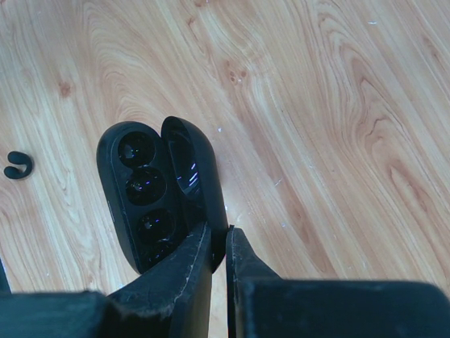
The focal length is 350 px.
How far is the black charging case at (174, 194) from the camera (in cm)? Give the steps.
Actual span ≈ 4.4 cm
Opposite edges: (109, 207), (219, 186)
Span in pixels = sqrt((219 - 109)^2 + (207 - 186)^2) = 112 px
Distance from the camera = focal length * actual span / span in pixels = 350 * 4.4 / 112 = 13.8 cm
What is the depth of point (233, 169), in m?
0.312
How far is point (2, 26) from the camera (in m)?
0.360
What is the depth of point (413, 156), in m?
0.299
